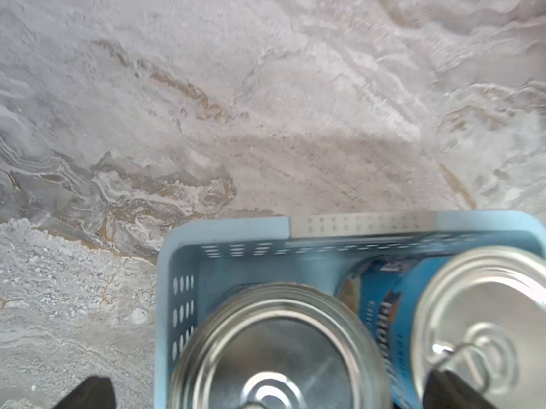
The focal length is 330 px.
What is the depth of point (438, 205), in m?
0.261
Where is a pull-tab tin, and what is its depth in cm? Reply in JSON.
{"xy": [295, 339], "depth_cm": 12.9}
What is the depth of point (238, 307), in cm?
13.1
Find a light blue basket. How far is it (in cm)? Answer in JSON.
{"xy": [225, 235], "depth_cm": 16.4}
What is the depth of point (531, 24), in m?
0.299
